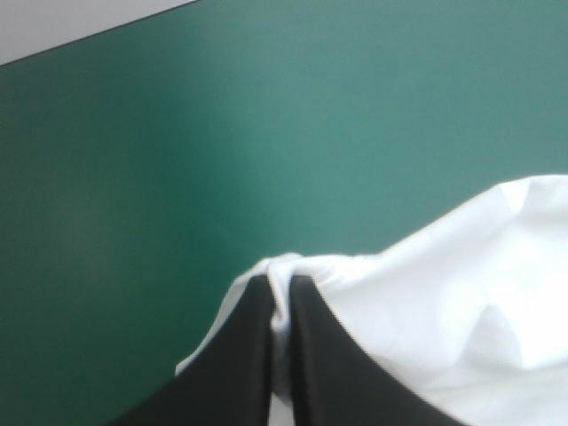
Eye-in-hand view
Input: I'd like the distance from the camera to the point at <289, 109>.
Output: 0.314 m
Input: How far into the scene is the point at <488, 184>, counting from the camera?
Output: 0.279 m
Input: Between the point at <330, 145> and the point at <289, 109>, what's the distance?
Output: 0.042 m
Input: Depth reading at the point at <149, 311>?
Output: 0.272 m
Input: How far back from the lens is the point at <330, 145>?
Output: 0.300 m
